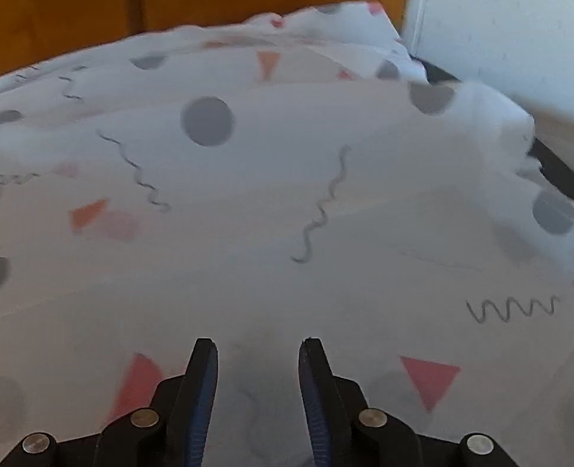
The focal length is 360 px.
[request] For the spot at pixel <312, 230> and the spot at pixel <442, 56>, which is farther from the camera?
A) the spot at pixel <312, 230> B) the spot at pixel <442, 56>
[reply] B
[request] Between the spot at pixel <38, 78> and the spot at pixel <485, 113>, which is nearer the lens?
A) the spot at pixel <485, 113> B) the spot at pixel <38, 78>
[reply] A
[request] What is the depth value of the spot at pixel <138, 236>?
A) 17.7 centimetres B) 8.1 centimetres C) 3.7 centimetres D) 38.6 centimetres
[reply] A
[request] Figure out whether the spot at pixel <322, 115> or the spot at pixel <82, 444> is nearer the camera.
A) the spot at pixel <82, 444> B) the spot at pixel <322, 115>
[reply] A
